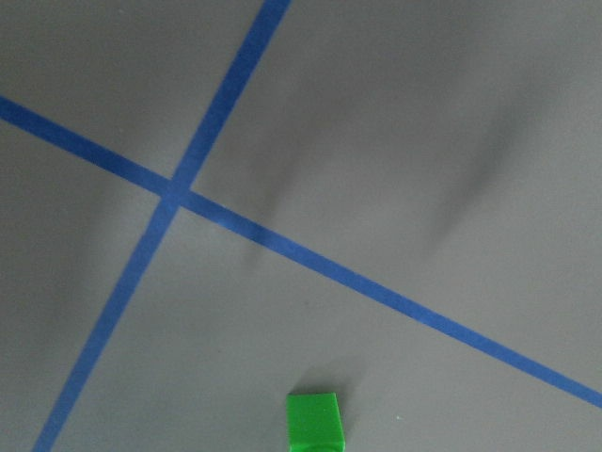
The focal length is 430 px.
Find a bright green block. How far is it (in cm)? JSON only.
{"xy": [312, 413], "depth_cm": 25.8}
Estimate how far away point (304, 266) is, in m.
0.236
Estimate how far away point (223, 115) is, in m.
0.200
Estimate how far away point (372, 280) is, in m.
0.244
